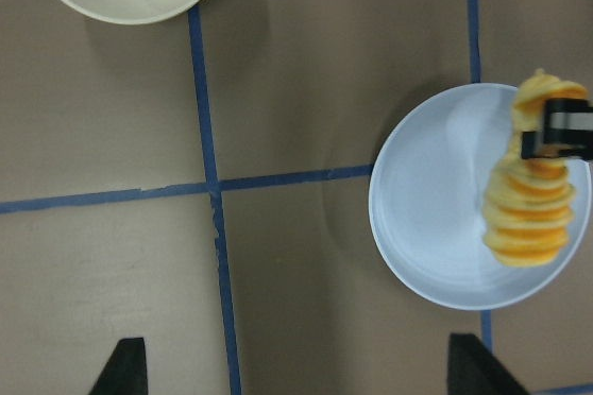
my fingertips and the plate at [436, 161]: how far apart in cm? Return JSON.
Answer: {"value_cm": 32.5}
